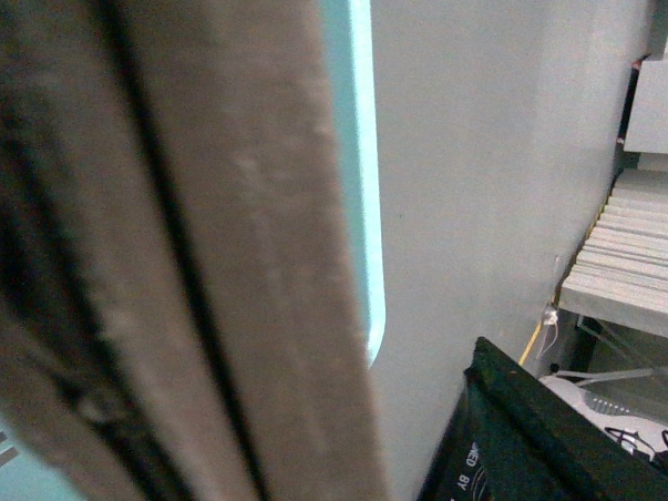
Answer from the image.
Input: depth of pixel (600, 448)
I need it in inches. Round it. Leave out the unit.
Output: 3
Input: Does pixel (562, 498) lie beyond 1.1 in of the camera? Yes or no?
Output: yes
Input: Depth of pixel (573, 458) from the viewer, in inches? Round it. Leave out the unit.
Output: 3
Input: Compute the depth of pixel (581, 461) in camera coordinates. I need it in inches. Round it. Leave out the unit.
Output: 3
